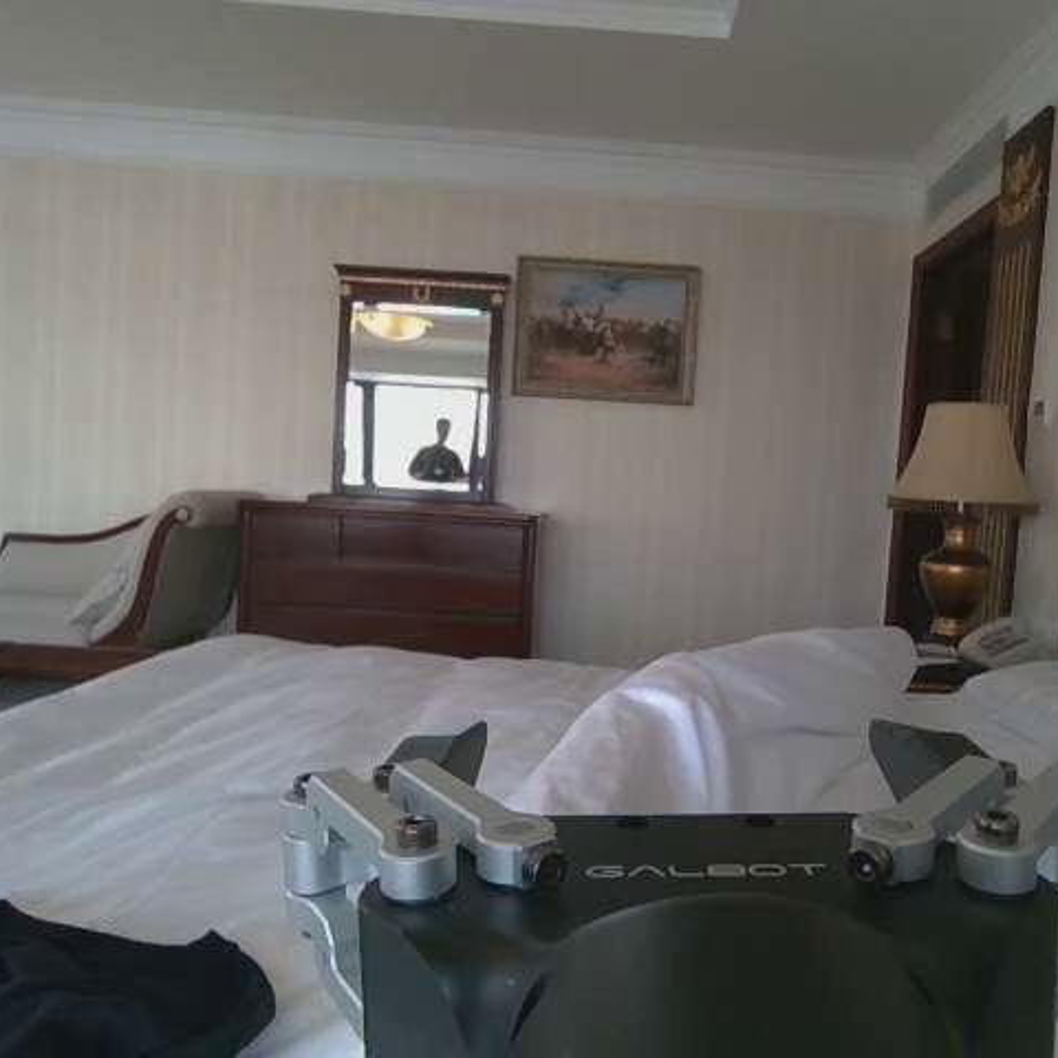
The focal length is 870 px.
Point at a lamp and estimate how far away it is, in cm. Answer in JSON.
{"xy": [964, 468], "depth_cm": 249.7}
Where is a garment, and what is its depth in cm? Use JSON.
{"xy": [47, 990], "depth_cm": 53.5}
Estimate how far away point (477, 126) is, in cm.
363.8
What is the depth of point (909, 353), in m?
3.753
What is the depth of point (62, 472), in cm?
377.2
